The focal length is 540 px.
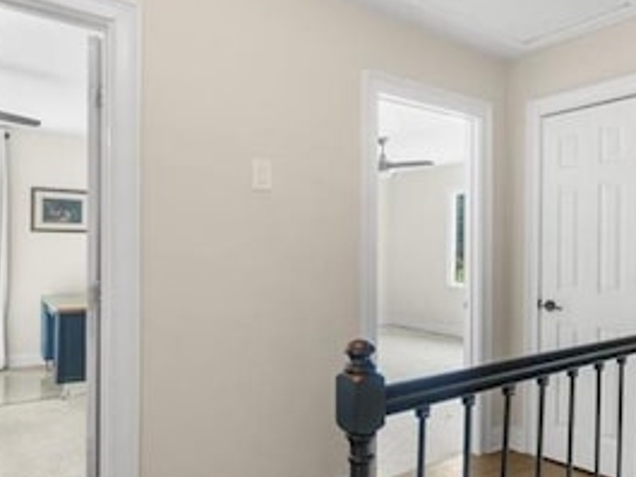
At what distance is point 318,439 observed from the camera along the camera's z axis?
98.9 inches

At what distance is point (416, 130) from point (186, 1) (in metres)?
4.00

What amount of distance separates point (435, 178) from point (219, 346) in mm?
6267

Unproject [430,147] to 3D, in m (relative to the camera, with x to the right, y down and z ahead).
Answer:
(1.51, -1.13, 6.68)

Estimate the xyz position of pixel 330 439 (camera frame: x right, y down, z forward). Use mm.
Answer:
(96, 958, 2549)

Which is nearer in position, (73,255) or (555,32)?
(555,32)

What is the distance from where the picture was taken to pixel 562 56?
2948 millimetres

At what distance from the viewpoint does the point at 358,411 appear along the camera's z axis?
45.1 inches

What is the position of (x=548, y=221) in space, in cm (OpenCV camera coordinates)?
(139, -9, 299)

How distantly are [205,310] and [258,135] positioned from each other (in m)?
0.77

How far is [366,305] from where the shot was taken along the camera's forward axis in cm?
265

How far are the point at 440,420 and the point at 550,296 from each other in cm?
145

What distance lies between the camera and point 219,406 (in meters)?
2.29

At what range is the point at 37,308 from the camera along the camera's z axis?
627 cm

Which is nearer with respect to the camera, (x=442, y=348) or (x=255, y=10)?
(x=255, y=10)

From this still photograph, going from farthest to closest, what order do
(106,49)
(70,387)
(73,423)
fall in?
(70,387)
(73,423)
(106,49)

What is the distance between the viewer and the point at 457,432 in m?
3.57

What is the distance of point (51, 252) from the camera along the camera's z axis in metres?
6.39

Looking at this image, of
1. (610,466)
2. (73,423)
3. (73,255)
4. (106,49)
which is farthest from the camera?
(73,255)

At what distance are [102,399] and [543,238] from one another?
7.78 ft

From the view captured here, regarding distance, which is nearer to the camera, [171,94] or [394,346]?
[171,94]

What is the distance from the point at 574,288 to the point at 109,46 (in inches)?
97.9

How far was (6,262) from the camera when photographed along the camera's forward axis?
6.14 m
